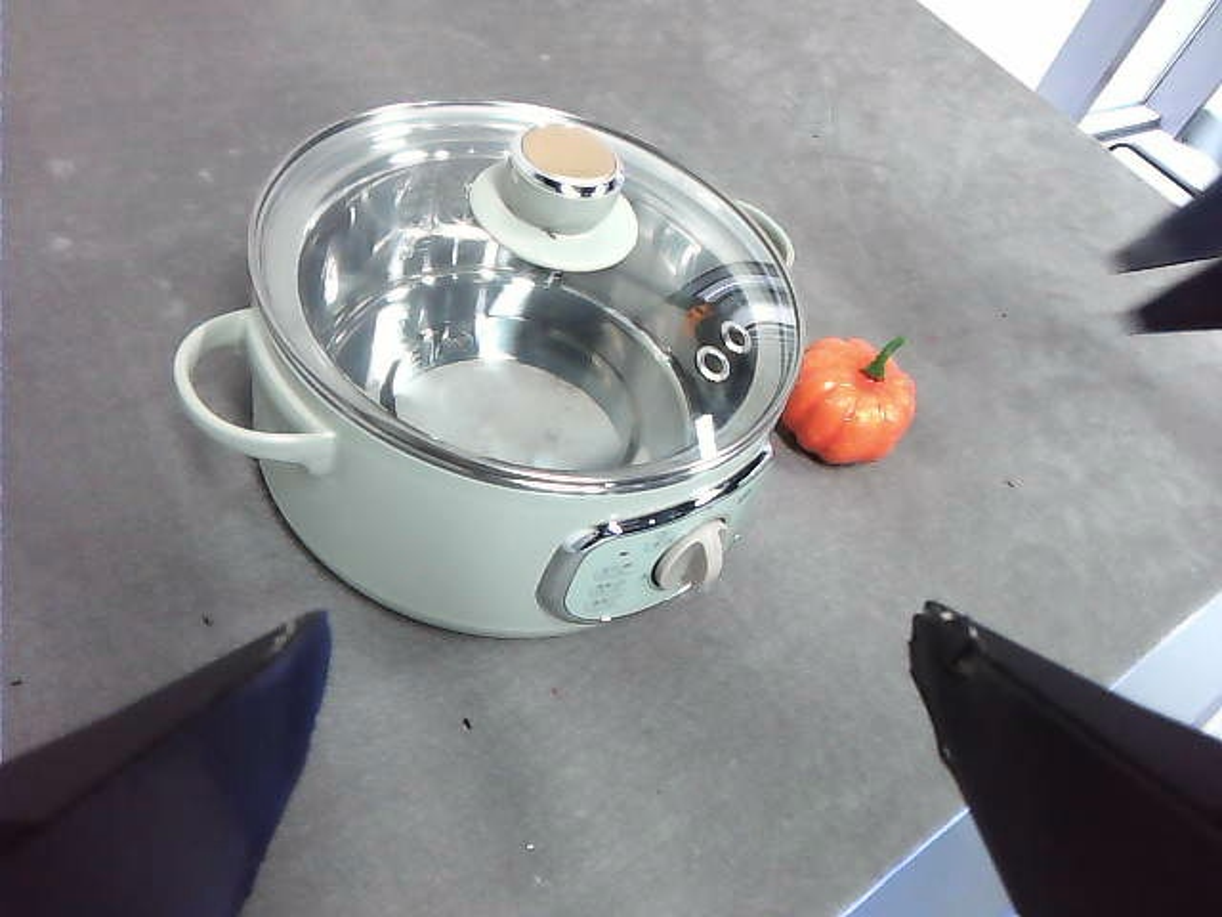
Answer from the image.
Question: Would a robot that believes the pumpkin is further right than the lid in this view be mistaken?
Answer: no

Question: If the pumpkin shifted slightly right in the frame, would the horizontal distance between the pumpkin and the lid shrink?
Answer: no

